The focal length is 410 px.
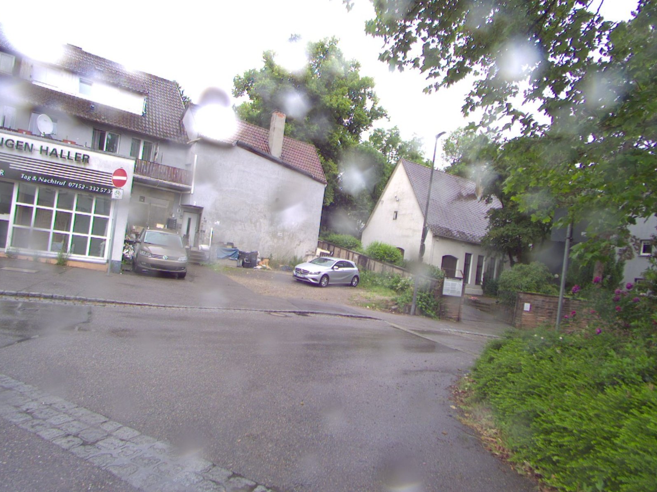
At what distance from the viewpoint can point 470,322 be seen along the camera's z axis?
66.3 ft

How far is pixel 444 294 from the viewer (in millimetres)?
19329

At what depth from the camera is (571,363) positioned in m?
4.47

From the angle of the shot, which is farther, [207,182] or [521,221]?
[521,221]

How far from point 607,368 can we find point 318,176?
25.8 m

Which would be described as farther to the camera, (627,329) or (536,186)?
(536,186)

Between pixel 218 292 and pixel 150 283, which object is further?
pixel 218 292

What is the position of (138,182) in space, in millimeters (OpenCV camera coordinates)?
(-11188, -3589, 23698)

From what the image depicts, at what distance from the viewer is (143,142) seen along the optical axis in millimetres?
23881

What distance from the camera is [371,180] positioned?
6155 cm

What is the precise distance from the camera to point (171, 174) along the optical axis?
2359cm

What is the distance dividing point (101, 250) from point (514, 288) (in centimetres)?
1971

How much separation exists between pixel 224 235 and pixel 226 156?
4783 mm

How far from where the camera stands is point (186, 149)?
25.1 meters

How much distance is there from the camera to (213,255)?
23.2 metres

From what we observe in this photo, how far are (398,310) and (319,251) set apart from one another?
38.2ft

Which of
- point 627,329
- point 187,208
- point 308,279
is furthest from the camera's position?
point 187,208

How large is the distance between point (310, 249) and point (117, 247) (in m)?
16.0

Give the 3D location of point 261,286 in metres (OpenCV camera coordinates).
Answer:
(-2.81, 1.66, 16.93)

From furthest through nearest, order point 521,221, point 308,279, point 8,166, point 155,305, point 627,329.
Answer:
1. point 521,221
2. point 308,279
3. point 8,166
4. point 155,305
5. point 627,329

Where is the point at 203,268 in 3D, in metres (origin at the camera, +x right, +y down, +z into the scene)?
(-6.66, 1.15, 21.41)

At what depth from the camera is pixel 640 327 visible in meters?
5.53

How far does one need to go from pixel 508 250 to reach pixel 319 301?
1958cm
